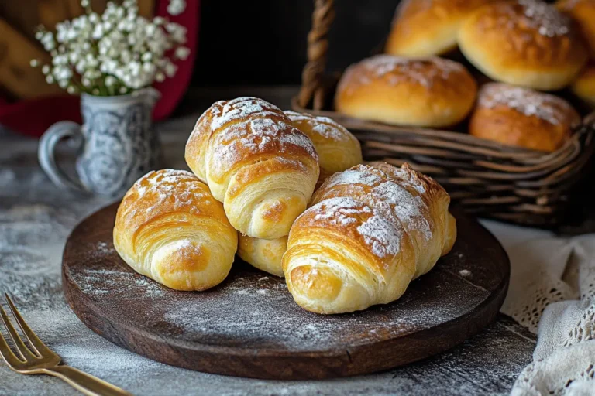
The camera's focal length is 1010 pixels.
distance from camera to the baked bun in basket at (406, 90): 82.8 centimeters
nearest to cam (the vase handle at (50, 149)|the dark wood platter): The dark wood platter
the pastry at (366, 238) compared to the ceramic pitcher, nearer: The pastry
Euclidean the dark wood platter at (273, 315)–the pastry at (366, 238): 7.8 centimeters
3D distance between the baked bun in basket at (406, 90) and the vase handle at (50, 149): 31.4 centimeters
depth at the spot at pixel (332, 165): 70.7 centimeters
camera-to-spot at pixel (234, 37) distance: 118.9 centimeters
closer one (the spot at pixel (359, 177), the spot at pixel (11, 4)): The spot at pixel (359, 177)
